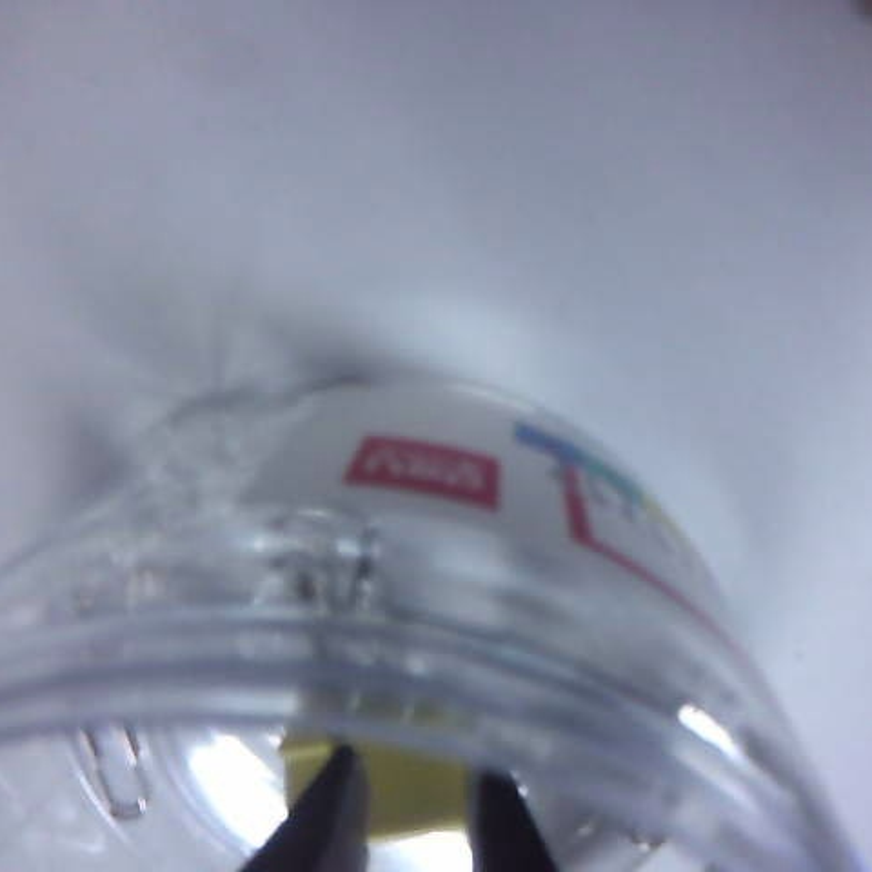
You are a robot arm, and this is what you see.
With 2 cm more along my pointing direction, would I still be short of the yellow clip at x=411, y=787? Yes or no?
no
